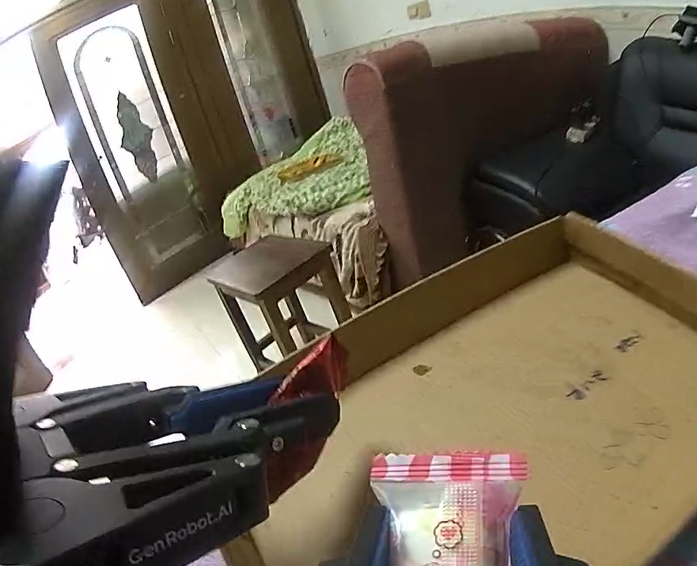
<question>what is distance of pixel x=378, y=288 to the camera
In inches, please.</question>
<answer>62.1</answer>
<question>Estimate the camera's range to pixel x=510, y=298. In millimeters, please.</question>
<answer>329</answer>
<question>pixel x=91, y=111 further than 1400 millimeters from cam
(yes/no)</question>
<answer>Yes</answer>
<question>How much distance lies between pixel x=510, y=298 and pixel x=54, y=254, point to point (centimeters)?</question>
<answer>470.5</answer>
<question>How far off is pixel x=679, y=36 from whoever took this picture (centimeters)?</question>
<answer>118.0</answer>
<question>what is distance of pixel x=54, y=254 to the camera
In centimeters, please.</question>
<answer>400.3</answer>
